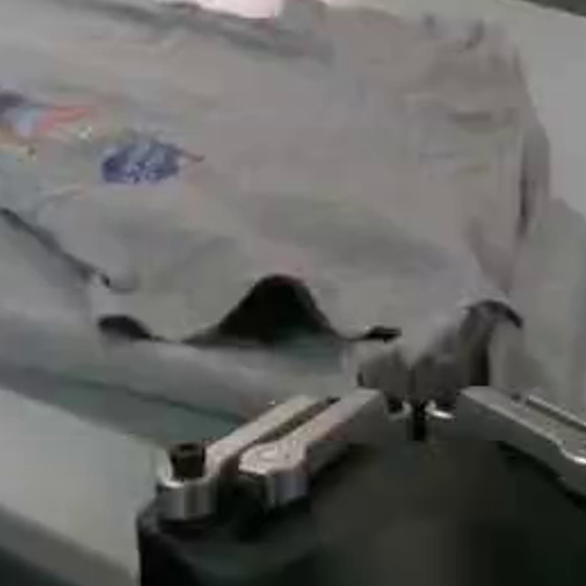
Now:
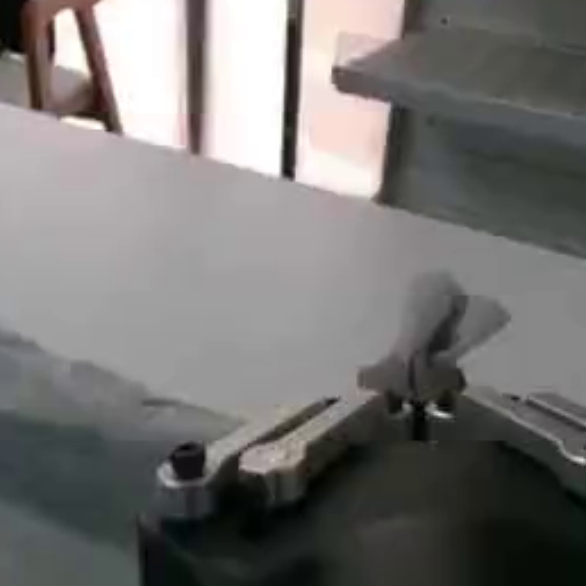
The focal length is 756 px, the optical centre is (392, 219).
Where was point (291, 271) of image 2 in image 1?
out of view
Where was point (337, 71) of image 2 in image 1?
out of view
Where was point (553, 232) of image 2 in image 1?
hidden
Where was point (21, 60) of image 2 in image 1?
out of view
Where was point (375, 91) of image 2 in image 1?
out of view
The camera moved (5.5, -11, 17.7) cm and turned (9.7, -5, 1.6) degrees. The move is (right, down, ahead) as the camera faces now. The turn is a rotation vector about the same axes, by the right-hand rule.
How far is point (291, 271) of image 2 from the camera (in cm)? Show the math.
In image 1: out of view, so can't triangulate
Depth: about 46.6 cm
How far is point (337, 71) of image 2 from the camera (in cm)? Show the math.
In image 1: out of view, so can't triangulate
Depth: about 114.5 cm
